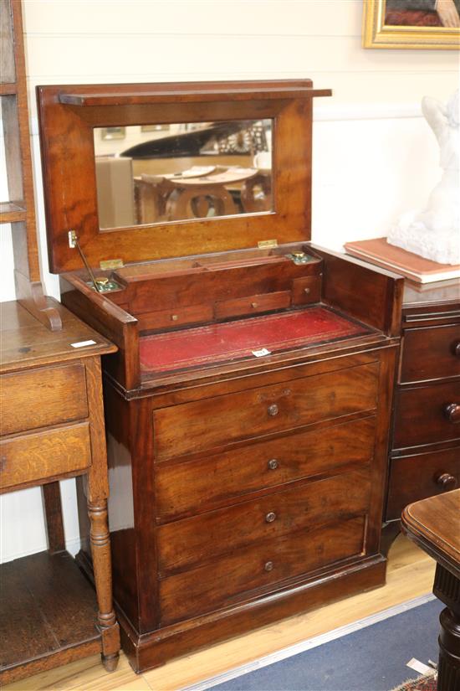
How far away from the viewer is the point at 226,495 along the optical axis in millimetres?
2195

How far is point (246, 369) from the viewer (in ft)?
6.85

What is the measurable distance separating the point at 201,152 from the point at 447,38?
1.11 meters

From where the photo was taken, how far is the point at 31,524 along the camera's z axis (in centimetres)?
260

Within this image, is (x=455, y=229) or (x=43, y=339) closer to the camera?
(x=43, y=339)

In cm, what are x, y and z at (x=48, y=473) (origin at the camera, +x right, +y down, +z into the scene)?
(-44, 31, 194)

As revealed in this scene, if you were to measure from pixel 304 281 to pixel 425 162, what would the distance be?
848 mm

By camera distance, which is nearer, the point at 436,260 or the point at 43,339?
the point at 43,339

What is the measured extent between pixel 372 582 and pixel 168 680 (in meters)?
0.74

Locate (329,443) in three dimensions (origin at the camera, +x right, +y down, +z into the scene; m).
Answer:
(0.29, 0.28, 2.34)

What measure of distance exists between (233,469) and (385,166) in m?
1.36

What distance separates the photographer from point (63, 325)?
208 centimetres

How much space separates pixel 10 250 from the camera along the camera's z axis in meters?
2.35

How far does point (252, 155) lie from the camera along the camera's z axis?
2.50 m

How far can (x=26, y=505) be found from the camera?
2.58 metres

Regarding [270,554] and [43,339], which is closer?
[43,339]

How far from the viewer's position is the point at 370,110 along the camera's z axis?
282 cm

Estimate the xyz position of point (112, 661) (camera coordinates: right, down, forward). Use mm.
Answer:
(-326, 875, 2248)

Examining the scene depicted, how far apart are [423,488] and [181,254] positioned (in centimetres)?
110

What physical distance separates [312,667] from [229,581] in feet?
1.09

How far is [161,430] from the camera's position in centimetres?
203
